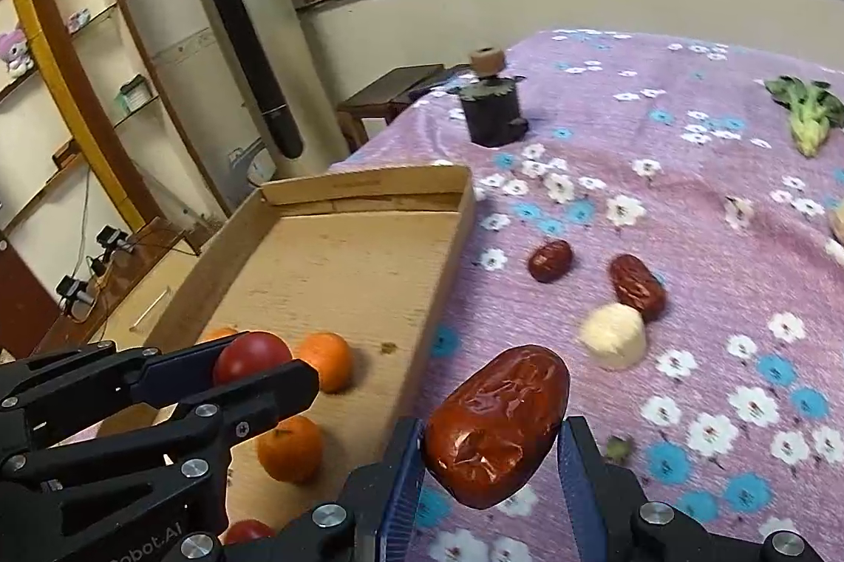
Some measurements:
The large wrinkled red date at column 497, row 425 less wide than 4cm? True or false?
true
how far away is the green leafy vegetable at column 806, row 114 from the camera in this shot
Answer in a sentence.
The green leafy vegetable at column 806, row 114 sits about 33.4cm away.
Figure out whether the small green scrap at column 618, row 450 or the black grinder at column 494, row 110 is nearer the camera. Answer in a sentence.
The closer one is the small green scrap.
